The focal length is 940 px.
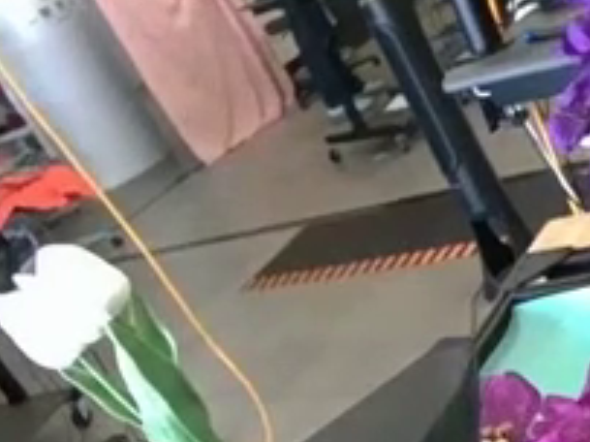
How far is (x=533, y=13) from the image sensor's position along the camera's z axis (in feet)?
4.147

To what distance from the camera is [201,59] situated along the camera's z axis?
6.012 m

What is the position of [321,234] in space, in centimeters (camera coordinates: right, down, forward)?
(12.6, 5.4, 408.8)

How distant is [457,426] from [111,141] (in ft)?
19.724

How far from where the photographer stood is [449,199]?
369.0 cm

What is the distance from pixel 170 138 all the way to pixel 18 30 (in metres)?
0.993

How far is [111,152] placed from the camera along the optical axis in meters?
5.989

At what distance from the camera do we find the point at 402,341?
2886mm

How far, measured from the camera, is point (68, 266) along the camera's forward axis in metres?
0.465

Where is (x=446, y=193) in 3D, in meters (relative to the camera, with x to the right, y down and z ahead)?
(0.608, -0.112, 3.774)

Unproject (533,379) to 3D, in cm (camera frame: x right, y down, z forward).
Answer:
(19.7, 13.3, 76.5)

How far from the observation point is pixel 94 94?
5.938m

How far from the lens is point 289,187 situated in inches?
192.99

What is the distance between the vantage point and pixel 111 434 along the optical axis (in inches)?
131.21
